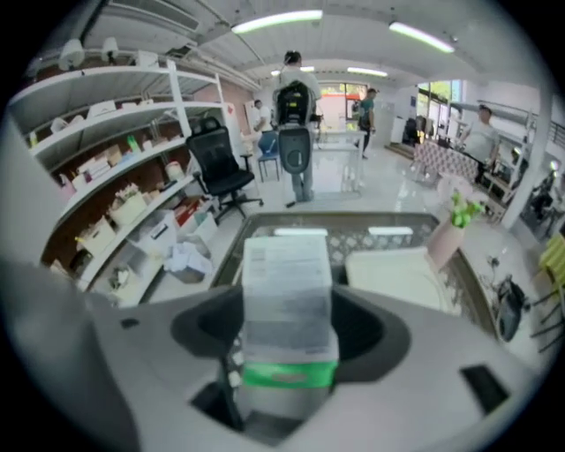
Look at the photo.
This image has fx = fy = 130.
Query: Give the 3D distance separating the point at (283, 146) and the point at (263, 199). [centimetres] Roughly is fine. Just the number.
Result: 88
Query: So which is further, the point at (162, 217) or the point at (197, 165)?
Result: point at (197, 165)
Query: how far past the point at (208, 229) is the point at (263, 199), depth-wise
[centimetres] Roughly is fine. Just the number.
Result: 54
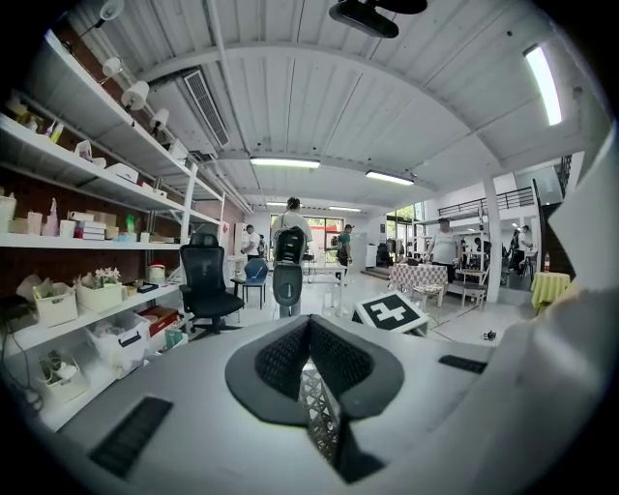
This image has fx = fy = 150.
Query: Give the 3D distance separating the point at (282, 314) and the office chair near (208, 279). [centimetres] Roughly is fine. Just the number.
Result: 94
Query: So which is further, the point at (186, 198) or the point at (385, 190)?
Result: point at (385, 190)
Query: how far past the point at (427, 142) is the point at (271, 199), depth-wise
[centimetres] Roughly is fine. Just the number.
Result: 290
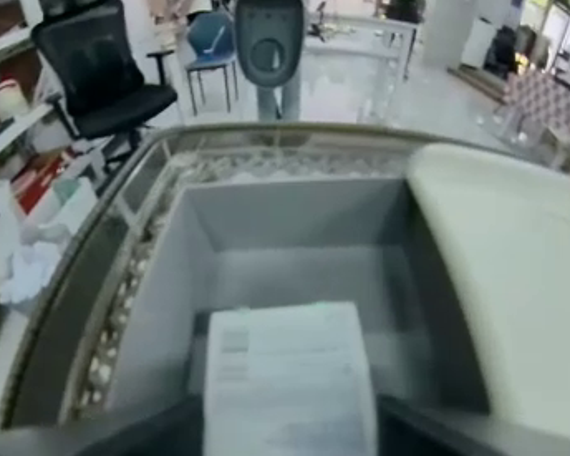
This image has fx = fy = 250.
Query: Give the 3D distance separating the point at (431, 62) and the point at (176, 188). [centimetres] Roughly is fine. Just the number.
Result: 611
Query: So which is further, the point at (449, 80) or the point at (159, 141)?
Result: point at (449, 80)
